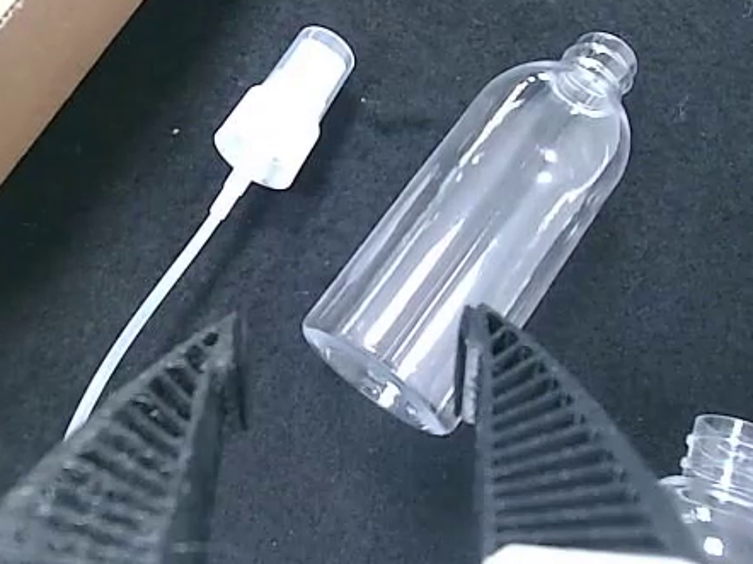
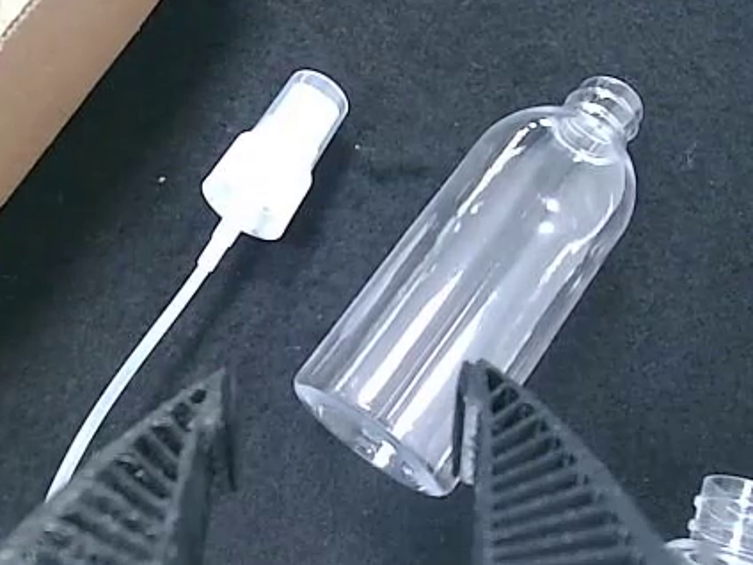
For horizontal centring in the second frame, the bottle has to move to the left.
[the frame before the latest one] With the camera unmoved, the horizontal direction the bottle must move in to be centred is left.
